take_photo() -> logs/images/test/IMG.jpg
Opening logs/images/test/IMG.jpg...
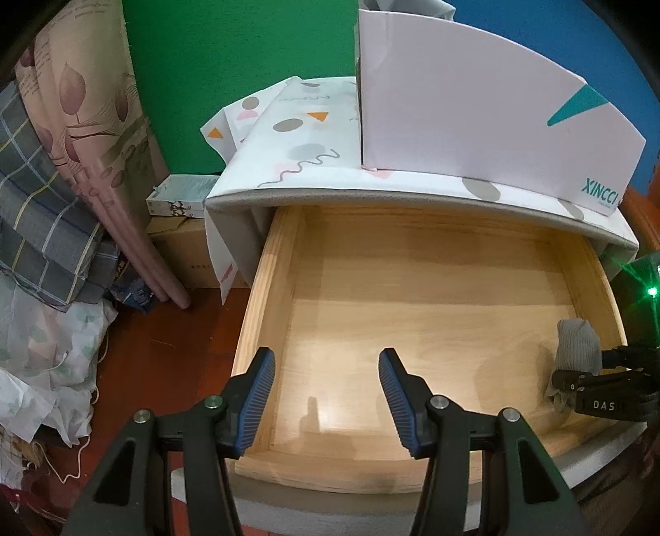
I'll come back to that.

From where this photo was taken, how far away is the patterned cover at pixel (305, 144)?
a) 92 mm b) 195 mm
b)
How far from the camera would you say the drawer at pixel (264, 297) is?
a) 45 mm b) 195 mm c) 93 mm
b)
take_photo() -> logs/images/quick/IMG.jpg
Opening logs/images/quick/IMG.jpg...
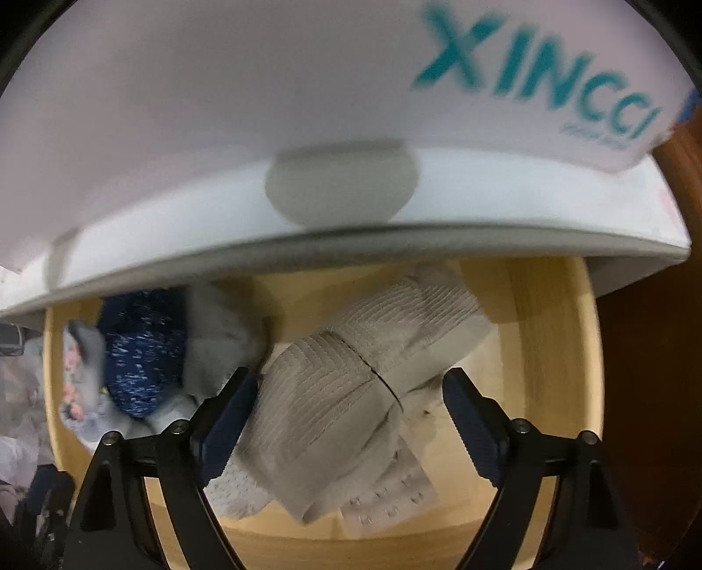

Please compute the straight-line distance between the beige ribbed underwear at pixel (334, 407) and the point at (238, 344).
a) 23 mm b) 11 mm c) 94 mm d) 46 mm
c)
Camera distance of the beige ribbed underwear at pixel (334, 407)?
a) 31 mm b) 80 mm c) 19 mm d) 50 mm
b)
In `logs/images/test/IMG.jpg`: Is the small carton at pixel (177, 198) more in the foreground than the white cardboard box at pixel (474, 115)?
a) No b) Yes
a)
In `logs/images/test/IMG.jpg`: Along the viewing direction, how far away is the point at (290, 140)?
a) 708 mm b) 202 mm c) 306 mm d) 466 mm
b)
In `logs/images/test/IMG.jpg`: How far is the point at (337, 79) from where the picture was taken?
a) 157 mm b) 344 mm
b)
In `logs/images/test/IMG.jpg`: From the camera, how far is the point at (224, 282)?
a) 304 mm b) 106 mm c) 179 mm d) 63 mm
a)
